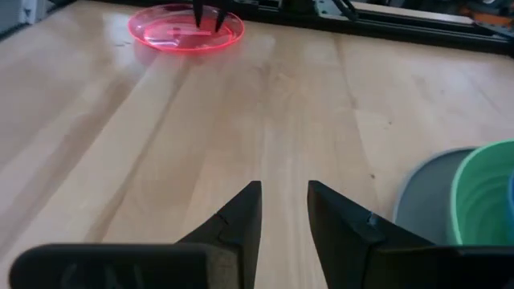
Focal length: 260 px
My fingers vs the pink plate at pixel column 161, row 25: how far apart, left to right (cm)?

left by 14.5 cm

Is the gripper currently to the right of the grey plate at pixel column 420, row 213, so that it must move left? Answer yes or no.

no

How far should I advance the hand so its fingertips are level with the pink plate at pixel column 161, row 25 (cm)?

30.4 cm

Where along the depth axis is the grey plate at pixel column 420, row 213, counting from the camera (cm)?

16.4 cm

